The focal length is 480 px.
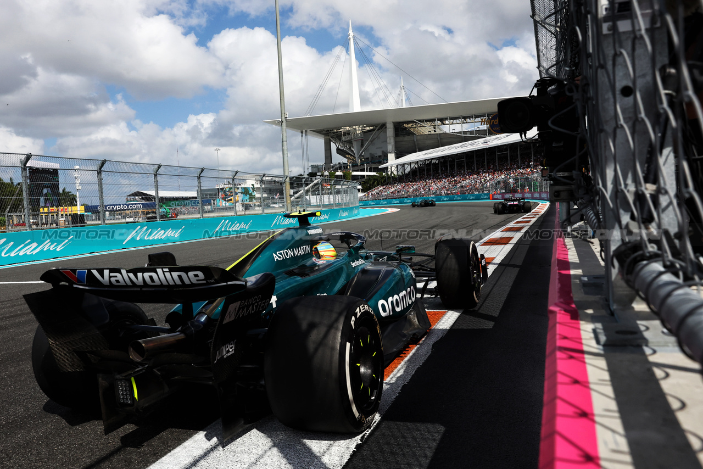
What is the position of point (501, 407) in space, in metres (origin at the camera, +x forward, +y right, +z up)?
(2.63, 0.82, -0.94)

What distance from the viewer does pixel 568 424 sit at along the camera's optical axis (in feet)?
4.58

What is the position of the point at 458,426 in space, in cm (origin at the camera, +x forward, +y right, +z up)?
(244, 54, -97)

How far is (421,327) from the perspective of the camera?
3.80 m

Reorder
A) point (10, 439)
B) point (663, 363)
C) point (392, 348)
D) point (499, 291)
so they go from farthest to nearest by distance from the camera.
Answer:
point (499, 291), point (392, 348), point (10, 439), point (663, 363)

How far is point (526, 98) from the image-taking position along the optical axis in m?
3.68

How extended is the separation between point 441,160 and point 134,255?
202 ft

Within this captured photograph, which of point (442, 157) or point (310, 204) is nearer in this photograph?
point (310, 204)

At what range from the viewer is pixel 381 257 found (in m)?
4.93

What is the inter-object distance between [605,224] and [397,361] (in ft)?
6.04

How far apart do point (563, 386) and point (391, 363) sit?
73.6 inches

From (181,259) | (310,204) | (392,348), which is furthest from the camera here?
(310,204)

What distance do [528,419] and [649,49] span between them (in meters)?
1.84

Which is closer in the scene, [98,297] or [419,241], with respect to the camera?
[98,297]

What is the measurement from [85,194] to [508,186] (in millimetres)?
38623

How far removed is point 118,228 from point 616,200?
519 inches

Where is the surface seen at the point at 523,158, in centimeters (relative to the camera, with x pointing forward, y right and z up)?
(5725, 2048, 898)

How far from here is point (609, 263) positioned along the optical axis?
2131 millimetres

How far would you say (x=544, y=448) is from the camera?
4.42 ft

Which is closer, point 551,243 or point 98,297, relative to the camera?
point 98,297

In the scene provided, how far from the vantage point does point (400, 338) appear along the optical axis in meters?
3.40

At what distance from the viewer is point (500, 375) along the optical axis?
3078 millimetres

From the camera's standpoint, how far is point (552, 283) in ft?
10.8
